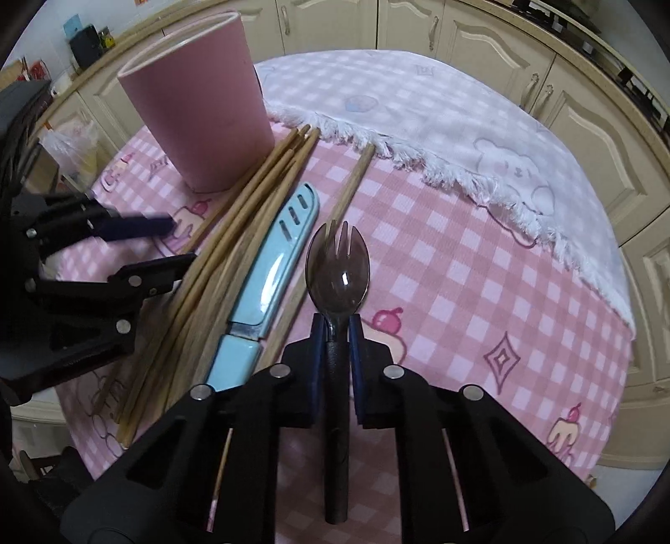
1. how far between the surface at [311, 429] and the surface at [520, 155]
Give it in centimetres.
25.2
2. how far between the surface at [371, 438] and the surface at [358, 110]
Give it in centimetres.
23.3
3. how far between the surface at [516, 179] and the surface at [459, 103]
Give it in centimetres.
10.1
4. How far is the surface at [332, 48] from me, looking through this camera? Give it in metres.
0.866
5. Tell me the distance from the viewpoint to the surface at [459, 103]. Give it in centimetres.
20.0
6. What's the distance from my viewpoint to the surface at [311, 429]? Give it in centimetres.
10.8
